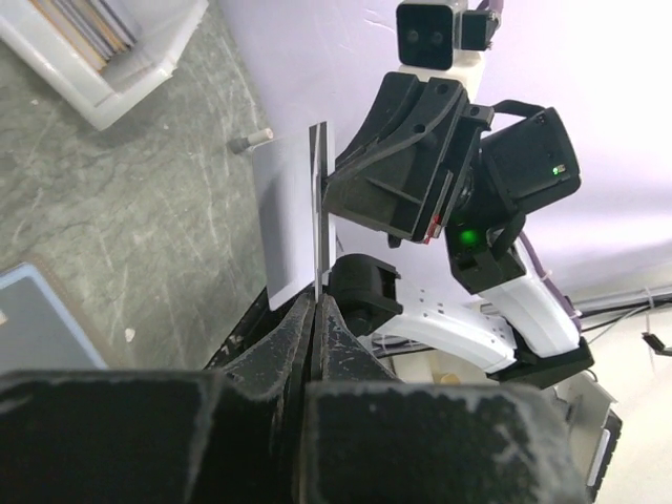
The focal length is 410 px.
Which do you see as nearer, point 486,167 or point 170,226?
point 486,167

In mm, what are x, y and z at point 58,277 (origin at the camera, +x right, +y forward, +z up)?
(-187, 275, -15)

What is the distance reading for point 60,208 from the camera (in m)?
0.289

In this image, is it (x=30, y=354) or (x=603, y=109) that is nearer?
(x=30, y=354)

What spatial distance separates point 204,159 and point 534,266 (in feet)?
1.241

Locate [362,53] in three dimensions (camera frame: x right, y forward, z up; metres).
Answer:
(0.043, 0.637, 0.314)

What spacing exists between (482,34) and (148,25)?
304 mm

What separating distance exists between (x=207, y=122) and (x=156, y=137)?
3.96 inches

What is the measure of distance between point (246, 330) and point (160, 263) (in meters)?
0.127

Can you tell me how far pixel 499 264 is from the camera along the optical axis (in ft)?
1.209

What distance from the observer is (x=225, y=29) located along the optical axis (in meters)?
0.595

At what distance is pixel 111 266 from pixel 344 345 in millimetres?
281

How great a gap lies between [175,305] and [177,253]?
50 mm

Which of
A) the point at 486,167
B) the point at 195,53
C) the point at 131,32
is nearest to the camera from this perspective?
the point at 486,167

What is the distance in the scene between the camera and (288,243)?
190mm

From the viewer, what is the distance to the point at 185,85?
1.532ft

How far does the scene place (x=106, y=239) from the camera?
31.8cm

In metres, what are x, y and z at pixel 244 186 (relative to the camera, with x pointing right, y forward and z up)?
(-0.117, 0.530, 0.088)

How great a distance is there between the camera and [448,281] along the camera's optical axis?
0.778 metres

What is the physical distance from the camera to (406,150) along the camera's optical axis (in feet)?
0.823

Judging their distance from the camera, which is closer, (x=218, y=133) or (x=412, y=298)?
(x=412, y=298)

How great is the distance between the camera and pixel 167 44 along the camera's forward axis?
0.336 m

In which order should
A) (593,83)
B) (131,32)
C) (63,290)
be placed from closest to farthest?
(63,290) → (131,32) → (593,83)
